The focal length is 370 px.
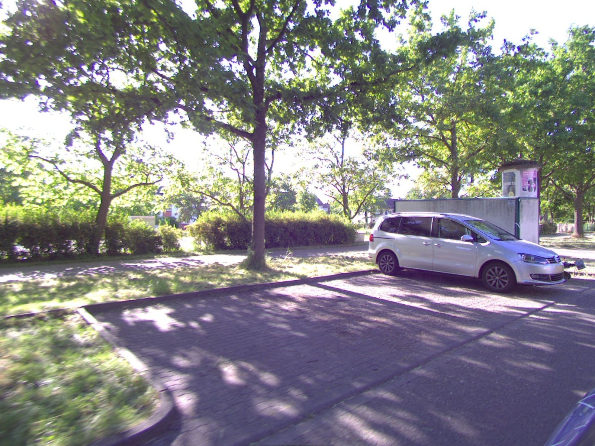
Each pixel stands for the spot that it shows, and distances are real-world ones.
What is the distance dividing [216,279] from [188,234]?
34.0 feet

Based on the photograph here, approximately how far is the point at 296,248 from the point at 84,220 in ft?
32.6

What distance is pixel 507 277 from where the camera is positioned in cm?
806

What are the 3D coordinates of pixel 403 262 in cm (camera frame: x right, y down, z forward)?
(286, 101, 999)

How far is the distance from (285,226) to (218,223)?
12.2ft

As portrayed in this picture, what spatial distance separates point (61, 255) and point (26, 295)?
26.4ft

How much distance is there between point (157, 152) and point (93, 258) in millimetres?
5200

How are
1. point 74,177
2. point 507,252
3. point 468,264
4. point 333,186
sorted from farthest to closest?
point 333,186 > point 74,177 > point 468,264 > point 507,252

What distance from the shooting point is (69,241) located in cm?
1502

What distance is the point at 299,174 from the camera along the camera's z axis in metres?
23.6

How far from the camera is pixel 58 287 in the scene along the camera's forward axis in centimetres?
788

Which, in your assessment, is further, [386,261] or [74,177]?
[74,177]

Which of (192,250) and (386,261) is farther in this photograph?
(192,250)

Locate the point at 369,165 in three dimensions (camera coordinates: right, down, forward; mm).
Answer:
(4443, -3449, 22859)

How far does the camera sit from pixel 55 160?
13873mm

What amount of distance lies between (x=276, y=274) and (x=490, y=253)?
4985mm

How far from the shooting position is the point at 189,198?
54.0m

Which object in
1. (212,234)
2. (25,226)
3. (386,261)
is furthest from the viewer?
(212,234)

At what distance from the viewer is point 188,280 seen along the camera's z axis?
8.60 m

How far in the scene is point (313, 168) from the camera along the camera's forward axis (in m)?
26.7

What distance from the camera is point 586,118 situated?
80.7ft

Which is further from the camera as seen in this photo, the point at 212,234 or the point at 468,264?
the point at 212,234

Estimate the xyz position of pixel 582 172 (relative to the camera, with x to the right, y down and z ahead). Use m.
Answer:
(22.11, -3.78, 28.82)
